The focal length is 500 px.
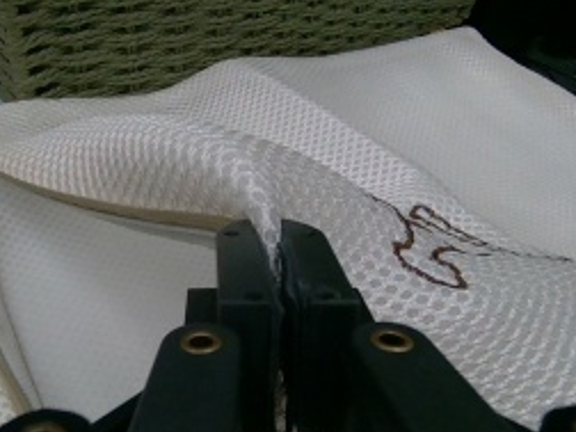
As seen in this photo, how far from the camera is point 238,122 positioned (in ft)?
0.92

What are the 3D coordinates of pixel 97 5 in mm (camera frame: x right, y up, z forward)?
(-93, 103, 234)

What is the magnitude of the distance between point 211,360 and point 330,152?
20.4 cm

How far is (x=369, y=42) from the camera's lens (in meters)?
0.38

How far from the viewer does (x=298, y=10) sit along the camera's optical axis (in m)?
0.32

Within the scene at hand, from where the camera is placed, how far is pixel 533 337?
0.18m

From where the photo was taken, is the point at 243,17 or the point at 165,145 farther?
the point at 243,17

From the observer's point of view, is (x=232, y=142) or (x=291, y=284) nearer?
(x=291, y=284)

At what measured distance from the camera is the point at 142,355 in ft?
0.61

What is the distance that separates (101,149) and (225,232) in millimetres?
83

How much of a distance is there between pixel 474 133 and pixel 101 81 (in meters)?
0.24

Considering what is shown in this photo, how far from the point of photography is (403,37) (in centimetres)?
40.1

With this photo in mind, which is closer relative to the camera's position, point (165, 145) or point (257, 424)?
point (257, 424)

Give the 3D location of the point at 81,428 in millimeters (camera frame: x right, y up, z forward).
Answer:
(-25, -26, 56)

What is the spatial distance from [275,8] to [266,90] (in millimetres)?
57

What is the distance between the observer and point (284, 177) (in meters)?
0.16

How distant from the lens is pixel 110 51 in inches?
10.05

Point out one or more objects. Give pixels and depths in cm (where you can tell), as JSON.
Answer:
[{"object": "basket", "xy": [200, 8], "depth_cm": 27.4}, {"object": "mesh", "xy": [280, 197]}]
